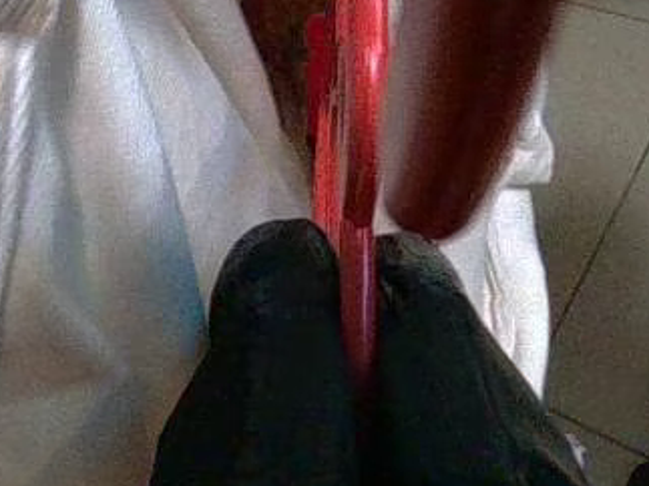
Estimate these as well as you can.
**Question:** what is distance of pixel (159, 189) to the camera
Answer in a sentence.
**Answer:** It's 3.7 inches away.

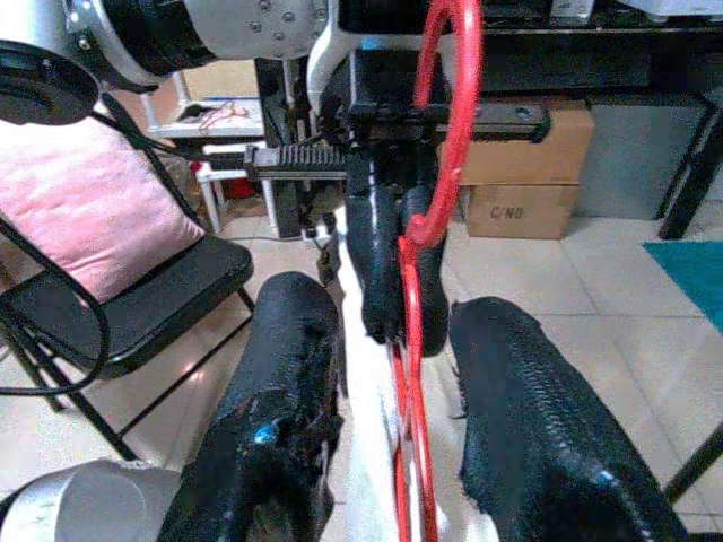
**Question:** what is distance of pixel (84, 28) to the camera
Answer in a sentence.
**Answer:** It's 8.9 inches away.

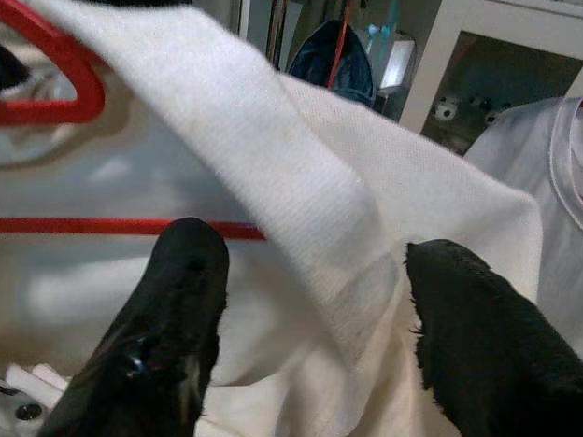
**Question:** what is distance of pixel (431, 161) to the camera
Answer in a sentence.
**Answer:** It's 4.5 inches away.

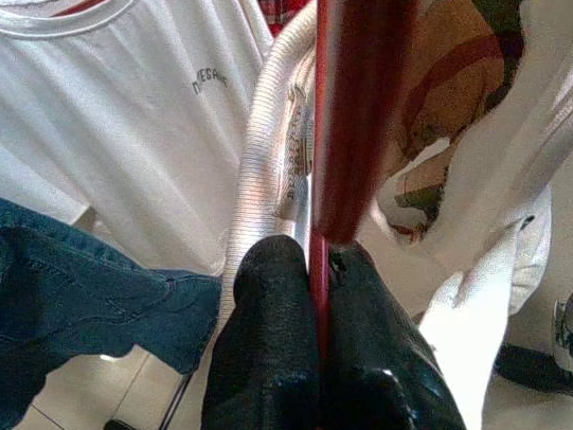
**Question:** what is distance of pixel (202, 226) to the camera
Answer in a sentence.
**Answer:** It's 27.2 inches away.

